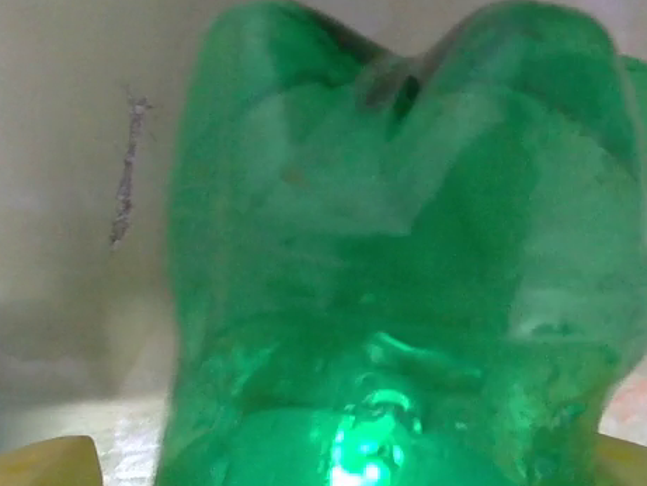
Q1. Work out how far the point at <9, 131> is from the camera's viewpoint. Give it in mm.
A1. Around 95 millimeters.

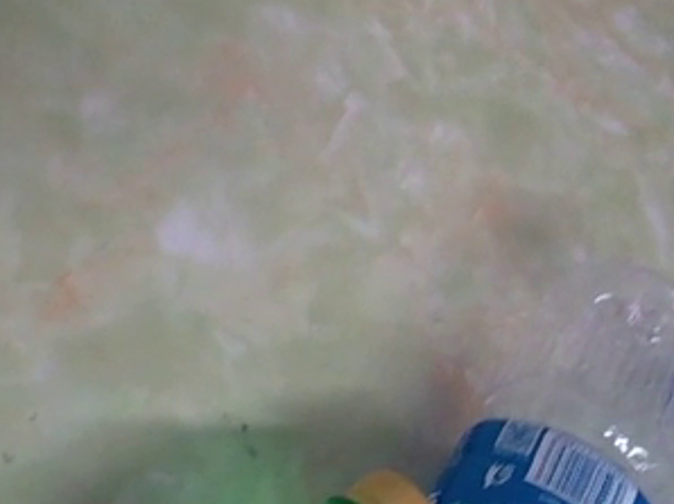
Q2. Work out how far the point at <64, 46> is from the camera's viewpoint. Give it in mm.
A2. Around 259 millimeters.

